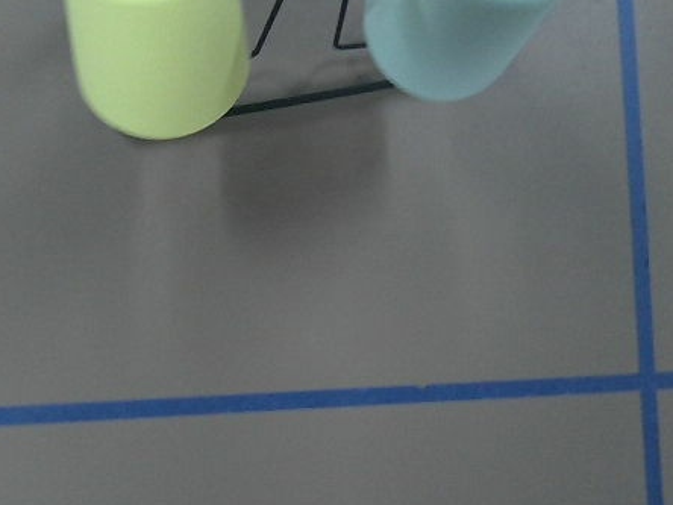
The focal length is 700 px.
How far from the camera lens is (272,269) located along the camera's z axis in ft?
1.262

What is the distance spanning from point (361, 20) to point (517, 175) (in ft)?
0.408

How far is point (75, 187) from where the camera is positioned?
1.227 ft

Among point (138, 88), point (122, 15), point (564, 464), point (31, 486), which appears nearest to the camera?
point (122, 15)

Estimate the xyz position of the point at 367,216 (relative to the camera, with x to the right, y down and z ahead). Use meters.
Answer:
(0.017, -0.020, 0.393)

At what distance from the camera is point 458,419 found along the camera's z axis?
0.391m

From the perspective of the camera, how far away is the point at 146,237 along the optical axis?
1.238 ft

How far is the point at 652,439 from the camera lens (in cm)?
40.3

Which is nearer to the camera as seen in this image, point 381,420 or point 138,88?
point 138,88

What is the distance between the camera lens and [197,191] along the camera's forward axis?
1.253 feet

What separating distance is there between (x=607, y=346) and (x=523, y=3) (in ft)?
0.697

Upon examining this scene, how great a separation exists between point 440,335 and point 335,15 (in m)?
0.188

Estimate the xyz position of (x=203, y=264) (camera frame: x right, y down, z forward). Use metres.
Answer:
(-0.072, 0.007, 0.380)

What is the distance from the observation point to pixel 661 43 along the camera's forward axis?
0.420 m

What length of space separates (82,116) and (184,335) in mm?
132

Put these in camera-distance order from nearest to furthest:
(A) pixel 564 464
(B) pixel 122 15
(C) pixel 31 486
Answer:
(B) pixel 122 15 → (C) pixel 31 486 → (A) pixel 564 464

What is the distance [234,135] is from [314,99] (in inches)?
1.92

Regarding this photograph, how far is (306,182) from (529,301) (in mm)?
141

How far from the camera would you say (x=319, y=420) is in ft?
1.253

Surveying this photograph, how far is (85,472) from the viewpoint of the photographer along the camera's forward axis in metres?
0.365

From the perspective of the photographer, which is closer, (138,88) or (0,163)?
(138,88)

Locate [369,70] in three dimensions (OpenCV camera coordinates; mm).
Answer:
(18, -102, 397)

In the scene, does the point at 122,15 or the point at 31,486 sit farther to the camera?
the point at 31,486
